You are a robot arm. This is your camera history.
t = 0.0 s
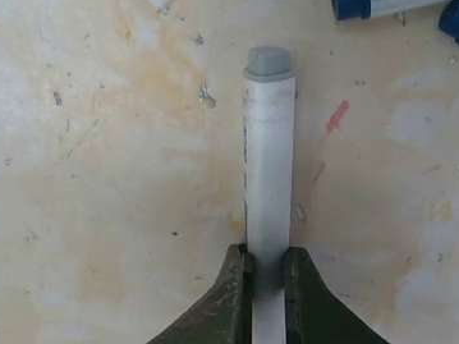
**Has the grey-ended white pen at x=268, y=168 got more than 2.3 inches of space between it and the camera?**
Yes

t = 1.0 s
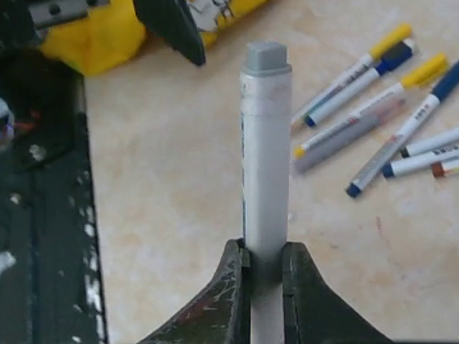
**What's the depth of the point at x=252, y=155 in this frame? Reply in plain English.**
About 5.1 inches.

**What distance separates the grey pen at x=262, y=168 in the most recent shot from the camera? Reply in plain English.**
5.1 inches or so.

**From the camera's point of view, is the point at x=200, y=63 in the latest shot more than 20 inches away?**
No

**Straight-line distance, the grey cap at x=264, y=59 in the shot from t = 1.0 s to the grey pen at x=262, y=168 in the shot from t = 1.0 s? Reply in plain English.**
About 1.1 inches, straight-line.

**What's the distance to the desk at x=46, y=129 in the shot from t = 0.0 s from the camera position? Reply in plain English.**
Roughly 5.4 inches.

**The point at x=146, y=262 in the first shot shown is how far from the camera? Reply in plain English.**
Looks like 6.0 inches.

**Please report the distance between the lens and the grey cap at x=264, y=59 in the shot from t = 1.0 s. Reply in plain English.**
It's 4.8 inches away.

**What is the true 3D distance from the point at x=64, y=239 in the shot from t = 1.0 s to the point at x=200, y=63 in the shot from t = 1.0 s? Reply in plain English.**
They're about 11.1 inches apart.

